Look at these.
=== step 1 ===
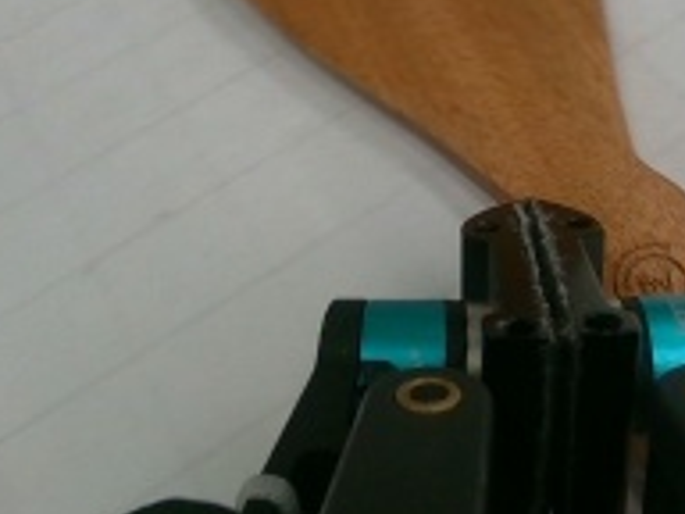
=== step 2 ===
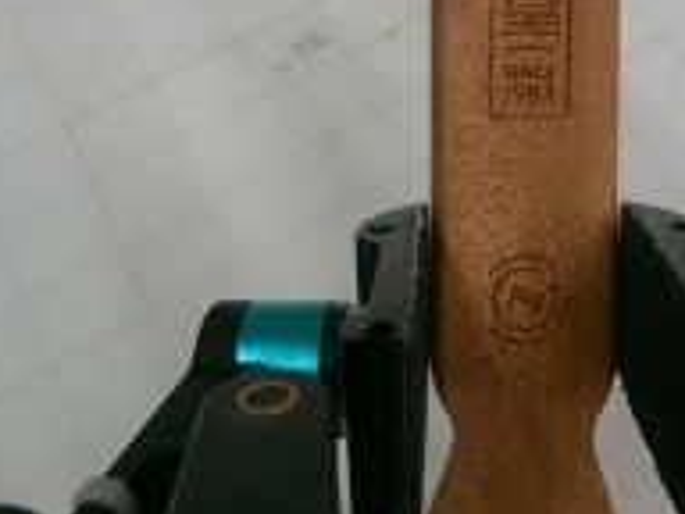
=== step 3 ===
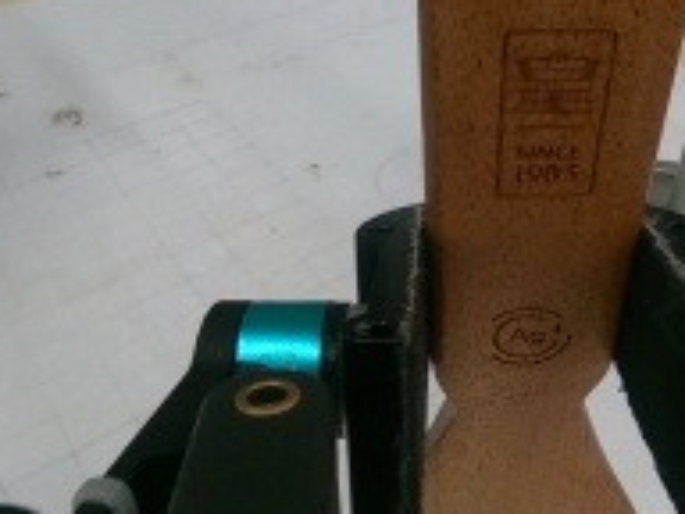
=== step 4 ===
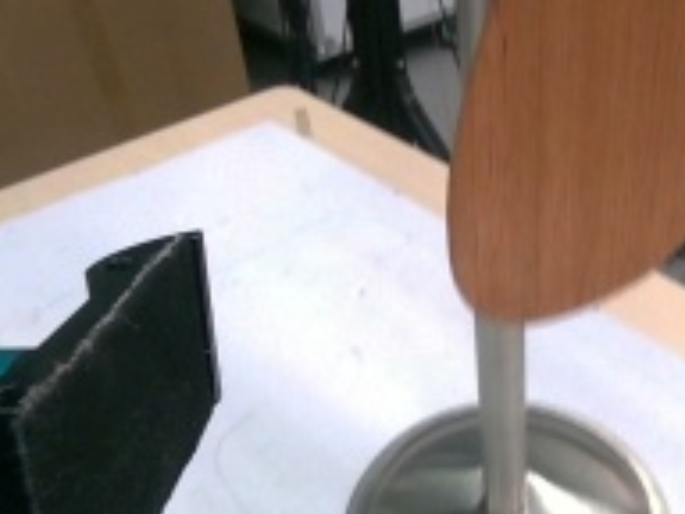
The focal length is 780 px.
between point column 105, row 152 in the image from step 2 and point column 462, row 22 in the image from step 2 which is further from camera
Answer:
point column 105, row 152 in the image from step 2
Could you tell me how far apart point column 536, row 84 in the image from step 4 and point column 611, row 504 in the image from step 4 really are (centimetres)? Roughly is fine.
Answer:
around 25 centimetres
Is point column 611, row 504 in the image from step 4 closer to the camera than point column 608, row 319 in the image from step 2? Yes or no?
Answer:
no
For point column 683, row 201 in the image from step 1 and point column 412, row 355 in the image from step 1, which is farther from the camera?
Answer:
point column 683, row 201 in the image from step 1
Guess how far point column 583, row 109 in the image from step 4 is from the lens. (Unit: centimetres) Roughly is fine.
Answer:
around 17 centimetres
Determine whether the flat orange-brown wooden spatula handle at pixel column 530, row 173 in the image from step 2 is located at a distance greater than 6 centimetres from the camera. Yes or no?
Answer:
yes
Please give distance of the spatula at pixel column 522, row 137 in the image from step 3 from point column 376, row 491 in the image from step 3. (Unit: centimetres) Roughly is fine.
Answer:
around 4 centimetres
